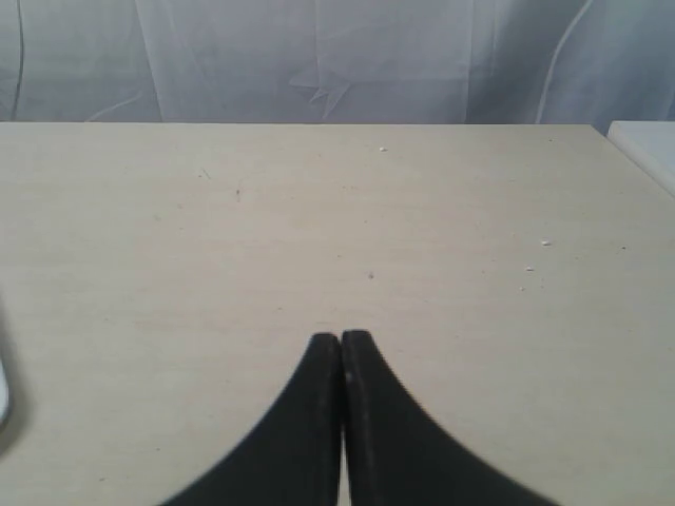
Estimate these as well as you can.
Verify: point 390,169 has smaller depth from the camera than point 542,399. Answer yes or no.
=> no
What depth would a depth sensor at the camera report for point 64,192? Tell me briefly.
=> The camera is 21.0 inches from point 64,192.
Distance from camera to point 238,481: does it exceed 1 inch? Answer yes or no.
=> yes
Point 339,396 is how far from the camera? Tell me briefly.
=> It's about 3.6 inches away.
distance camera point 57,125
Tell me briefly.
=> Around 26.6 inches.
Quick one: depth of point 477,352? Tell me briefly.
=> Estimated at 14.2 inches.
